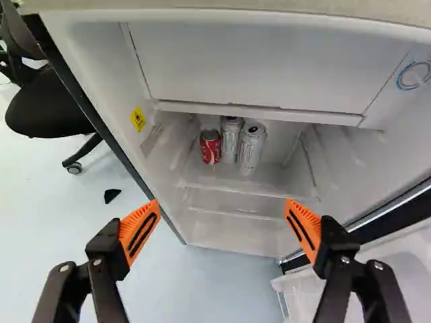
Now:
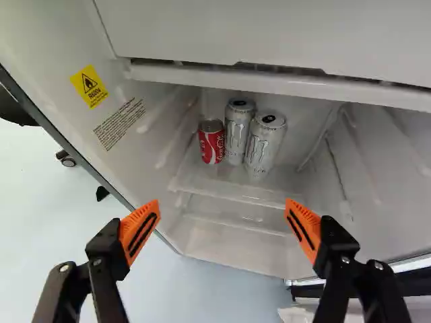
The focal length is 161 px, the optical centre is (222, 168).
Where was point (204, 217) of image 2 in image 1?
[206, 209]
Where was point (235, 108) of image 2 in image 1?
[228, 121]
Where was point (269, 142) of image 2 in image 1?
[254, 146]
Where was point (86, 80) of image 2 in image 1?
[136, 116]
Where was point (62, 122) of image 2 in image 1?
[126, 143]
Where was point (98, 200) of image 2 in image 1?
[106, 202]
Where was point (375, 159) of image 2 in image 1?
[332, 155]
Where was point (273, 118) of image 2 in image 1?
[256, 128]
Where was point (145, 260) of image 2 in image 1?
[155, 251]
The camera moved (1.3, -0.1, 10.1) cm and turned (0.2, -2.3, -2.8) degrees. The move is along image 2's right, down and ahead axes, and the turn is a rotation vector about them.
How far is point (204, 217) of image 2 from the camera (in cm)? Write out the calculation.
Same point in image 1: (206, 209)
Lens distortion: small
Without the rotation = (206, 209) rotated by (-0.2, 2.3, 2.8) degrees = (211, 209)
Disparity in y = 209 - 217 = -8 px, too small to triangulate
Depth by eye ≈ 51.8 cm
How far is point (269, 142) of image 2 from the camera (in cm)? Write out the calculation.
Same point in image 1: (254, 146)
Lens distortion: small
Without the rotation = (254, 146) rotated by (-0.2, 2.3, 2.8) degrees = (262, 148)
Disparity in x = 262 - 269 = -7 px, too small to triangulate
Depth by eye ≈ 28.3 cm
